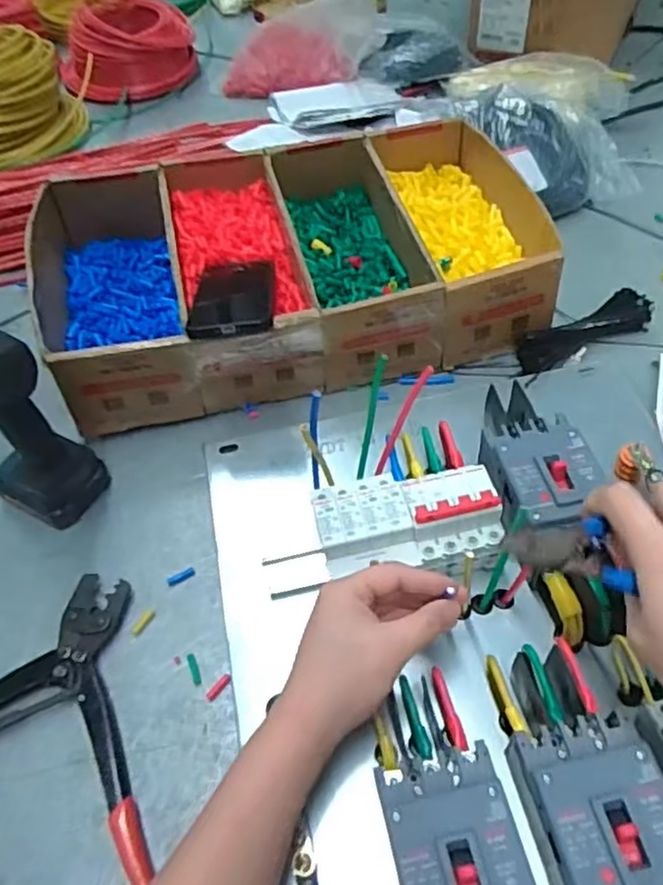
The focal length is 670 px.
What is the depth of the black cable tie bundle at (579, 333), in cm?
72.6
